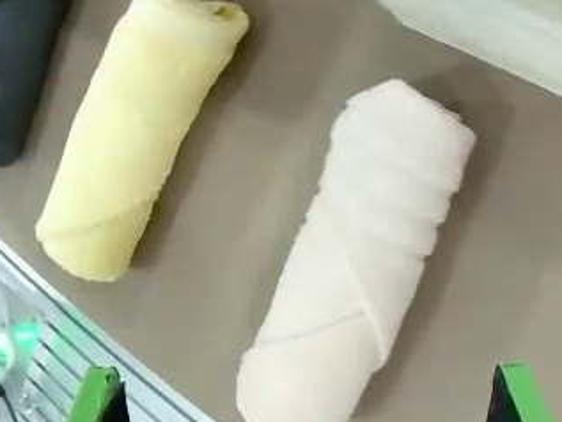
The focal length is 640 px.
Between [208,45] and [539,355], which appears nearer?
[539,355]

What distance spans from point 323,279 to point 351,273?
0.63 inches

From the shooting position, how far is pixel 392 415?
39.1cm

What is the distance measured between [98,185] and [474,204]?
9.78 inches

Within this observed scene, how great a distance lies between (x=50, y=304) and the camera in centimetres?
76.2

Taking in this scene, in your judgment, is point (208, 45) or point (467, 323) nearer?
point (467, 323)

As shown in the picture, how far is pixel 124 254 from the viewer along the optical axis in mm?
466

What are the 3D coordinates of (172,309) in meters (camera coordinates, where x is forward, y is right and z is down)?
(0.478, -0.082, 0.074)

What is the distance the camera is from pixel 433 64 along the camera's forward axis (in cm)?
38.0

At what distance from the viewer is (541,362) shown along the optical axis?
0.345m

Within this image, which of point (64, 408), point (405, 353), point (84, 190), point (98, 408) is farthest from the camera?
point (64, 408)

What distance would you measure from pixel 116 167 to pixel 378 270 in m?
0.197

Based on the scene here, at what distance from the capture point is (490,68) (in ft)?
1.188

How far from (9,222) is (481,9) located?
0.488 metres

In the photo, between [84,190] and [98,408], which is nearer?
[98,408]

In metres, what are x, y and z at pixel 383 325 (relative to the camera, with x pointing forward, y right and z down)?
(0.344, 0.056, 0.063)

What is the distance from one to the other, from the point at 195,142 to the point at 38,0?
19.3 cm

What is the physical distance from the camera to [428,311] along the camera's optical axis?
1.249 feet

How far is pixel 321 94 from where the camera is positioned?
417 millimetres

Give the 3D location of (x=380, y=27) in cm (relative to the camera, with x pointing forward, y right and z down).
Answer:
(39.7, 6.3, -11.8)

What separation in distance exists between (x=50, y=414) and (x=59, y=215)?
1.430ft

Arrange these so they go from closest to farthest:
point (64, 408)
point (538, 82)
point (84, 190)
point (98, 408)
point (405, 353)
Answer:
point (98, 408) → point (538, 82) → point (405, 353) → point (84, 190) → point (64, 408)

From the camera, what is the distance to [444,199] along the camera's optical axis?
0.338m
